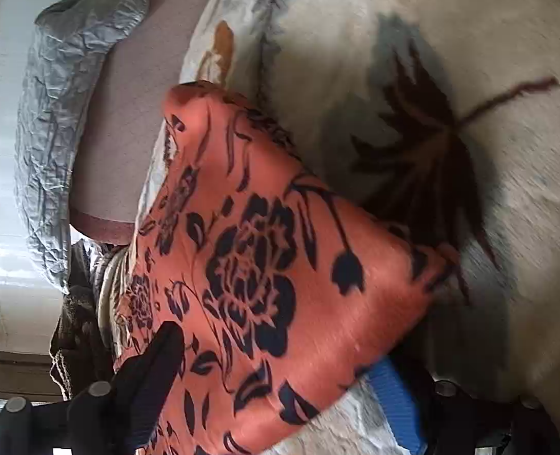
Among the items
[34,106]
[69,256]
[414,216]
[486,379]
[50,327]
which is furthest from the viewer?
[50,327]

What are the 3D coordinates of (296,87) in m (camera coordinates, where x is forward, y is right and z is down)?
(0.179, 0.011, -0.085)

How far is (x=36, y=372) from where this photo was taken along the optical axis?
0.965 meters

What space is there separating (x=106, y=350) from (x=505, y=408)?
2.644ft

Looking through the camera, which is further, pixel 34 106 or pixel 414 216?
pixel 34 106

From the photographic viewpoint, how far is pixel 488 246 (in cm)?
8.1

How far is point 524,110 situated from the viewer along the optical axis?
0.227 ft

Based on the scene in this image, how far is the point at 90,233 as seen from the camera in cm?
62.6

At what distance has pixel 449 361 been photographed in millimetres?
85

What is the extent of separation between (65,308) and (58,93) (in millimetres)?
561

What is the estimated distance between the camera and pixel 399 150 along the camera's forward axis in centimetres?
11.5

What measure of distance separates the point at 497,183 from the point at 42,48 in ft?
2.035

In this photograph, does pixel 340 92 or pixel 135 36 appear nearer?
pixel 340 92

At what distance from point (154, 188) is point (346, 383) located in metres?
0.411

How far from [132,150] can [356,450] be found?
0.579 metres

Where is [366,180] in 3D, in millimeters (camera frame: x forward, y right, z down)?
(129, 37, -20)

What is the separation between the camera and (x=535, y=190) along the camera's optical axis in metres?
0.068

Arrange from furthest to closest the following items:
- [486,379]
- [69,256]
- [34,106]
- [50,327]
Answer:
[50,327]
[69,256]
[34,106]
[486,379]

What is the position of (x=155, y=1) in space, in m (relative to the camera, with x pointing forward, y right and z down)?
(0.389, -0.198, -0.372)

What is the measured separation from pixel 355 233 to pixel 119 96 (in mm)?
535

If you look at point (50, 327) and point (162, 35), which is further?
point (50, 327)

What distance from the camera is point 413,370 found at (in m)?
0.082

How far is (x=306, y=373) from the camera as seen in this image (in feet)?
0.292
